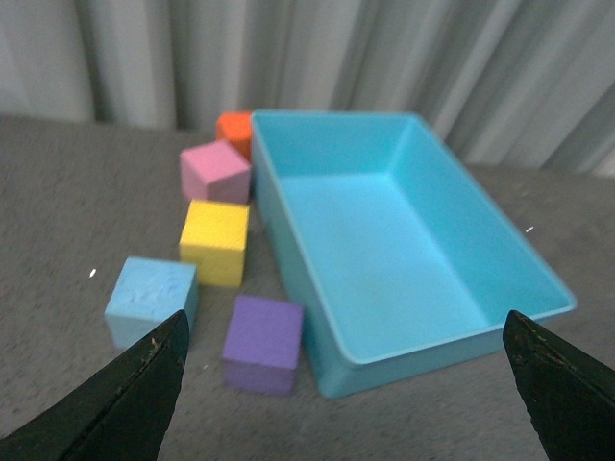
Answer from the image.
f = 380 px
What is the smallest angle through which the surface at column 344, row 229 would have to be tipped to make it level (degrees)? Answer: approximately 1°
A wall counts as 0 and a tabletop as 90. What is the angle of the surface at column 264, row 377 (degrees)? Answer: approximately 1°
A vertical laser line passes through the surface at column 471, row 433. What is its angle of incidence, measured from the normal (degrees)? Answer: approximately 0°
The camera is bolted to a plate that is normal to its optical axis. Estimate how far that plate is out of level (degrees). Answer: approximately 46°
